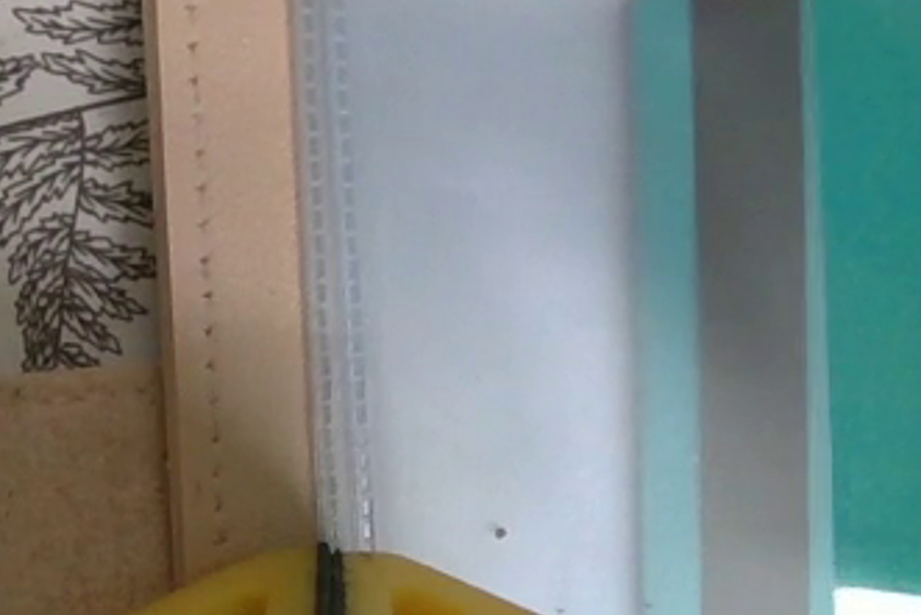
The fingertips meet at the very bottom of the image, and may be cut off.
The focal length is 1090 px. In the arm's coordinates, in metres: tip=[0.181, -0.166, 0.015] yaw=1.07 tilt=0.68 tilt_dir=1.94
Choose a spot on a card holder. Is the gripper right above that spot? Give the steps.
Card holder: at (229, 240)
Spot straight below the gripper: (300, 591)
Gap right in the image: about -0.008 m
Gap up in the image: about 0.032 m
Image right, in the arm's axes = (cos(yaw), sin(yaw)) = (cos(1.07), sin(1.07)) = (0.480, 0.877)
Image up, in the arm's axes = (-sin(yaw), cos(yaw)) = (-0.877, 0.480)
Move = gap right * image right + gap up * image up = -0.008 * (0.480, 0.877) + 0.032 * (-0.877, 0.480) = (-0.032, 0.008) m
New position = tip + move = (0.181, -0.166) + (-0.032, 0.008) = (0.149, -0.158) m
Distance to move = sqrt((-0.032)^2 + 0.008^2) = 0.033 m
Lined up (within 0.02 m)? 0.033 >= 0.02, so no
